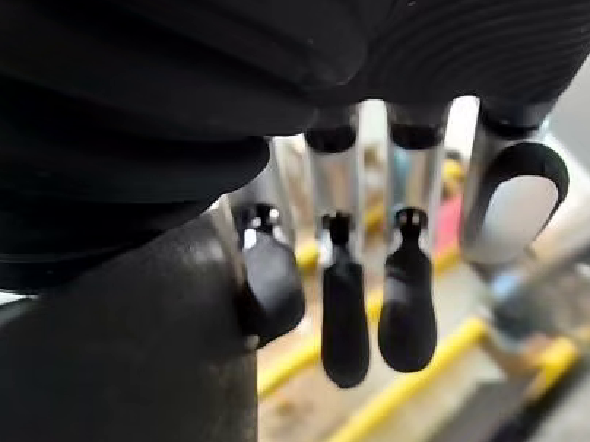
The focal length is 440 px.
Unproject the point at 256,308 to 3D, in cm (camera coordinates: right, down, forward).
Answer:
(-0.9, 2.0, 10.1)

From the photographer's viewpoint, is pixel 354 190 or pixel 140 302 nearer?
pixel 140 302

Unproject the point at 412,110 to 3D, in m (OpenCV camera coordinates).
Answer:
(0.026, -0.024, 0.097)

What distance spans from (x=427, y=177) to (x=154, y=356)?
0.278 ft

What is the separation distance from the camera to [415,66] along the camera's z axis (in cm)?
7.9

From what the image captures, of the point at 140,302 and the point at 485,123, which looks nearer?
the point at 140,302

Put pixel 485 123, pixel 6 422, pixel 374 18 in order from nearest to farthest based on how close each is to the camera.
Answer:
pixel 6 422, pixel 374 18, pixel 485 123

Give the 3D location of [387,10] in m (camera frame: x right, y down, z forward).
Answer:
(0.013, -0.029, 0.064)

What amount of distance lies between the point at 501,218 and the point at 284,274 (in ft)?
0.222

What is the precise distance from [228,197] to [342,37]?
0.185 feet

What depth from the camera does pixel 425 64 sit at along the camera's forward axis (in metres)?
0.079

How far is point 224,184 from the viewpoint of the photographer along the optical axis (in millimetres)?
74

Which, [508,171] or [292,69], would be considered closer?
[292,69]

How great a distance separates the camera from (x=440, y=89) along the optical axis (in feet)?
0.277

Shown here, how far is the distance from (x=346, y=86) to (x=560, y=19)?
0.040 m

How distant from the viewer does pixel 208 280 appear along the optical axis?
0.273 feet

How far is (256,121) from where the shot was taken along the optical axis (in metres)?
0.068

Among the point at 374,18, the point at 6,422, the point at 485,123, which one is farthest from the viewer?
the point at 485,123

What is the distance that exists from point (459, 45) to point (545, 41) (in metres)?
0.013

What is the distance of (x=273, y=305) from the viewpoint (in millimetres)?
103

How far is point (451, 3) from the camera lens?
6.2cm

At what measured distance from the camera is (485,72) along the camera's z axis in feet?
0.252
